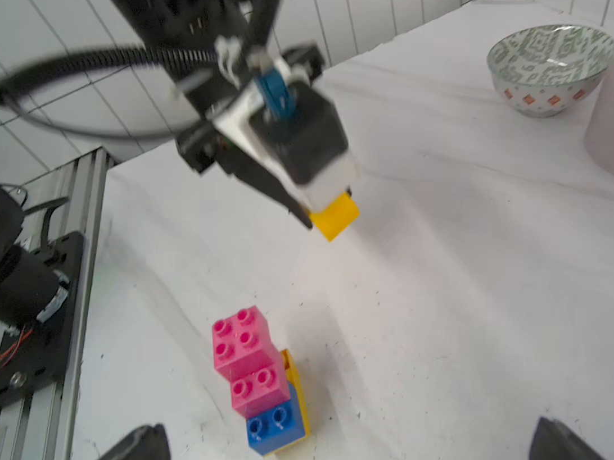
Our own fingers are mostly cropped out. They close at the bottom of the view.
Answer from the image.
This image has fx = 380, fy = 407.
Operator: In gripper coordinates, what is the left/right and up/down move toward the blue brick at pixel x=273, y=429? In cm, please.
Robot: left by 4.7; down by 12.4
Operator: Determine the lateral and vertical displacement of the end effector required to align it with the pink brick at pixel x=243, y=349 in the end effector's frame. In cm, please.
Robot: left by 6.5; down by 7.9
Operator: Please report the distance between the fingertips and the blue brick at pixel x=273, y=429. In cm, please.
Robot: 16.5
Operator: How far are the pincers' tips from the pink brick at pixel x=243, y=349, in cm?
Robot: 15.5
